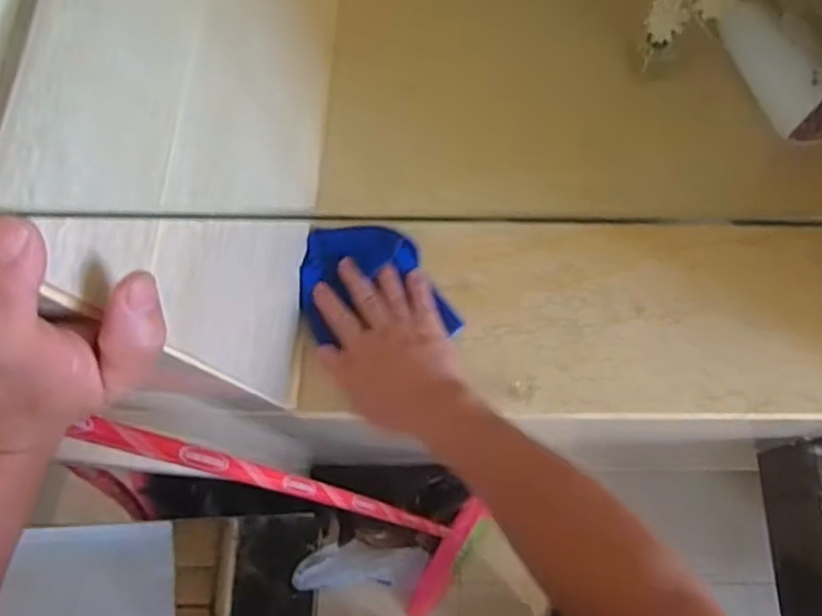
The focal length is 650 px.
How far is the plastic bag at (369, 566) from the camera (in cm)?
132.2
